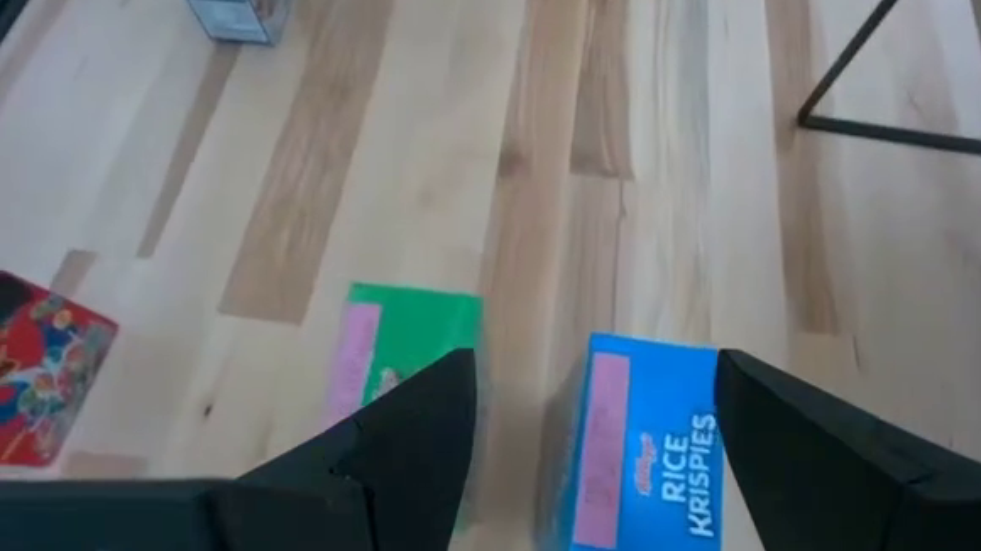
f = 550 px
**Question:** Is the pink date strip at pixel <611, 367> within 3 inches of the gripper's fingertips in a straight line? (Y/N)
**Answer:** Y

**Question:** Is the pink date strip down or up from the blue cereal box at pixel <630, 499>, going by the image?
**Answer:** up

**Question:** Which way — left or right — should the gripper slide to line up with the blue cereal box at pixel <630, 499>?
**Answer:** right

**Question:** If the gripper travels 2 inches the way it's pointing, do its fingertips pass the point level with the blue cereal box at pixel <630, 499>? (Y/N)
**Answer:** Y

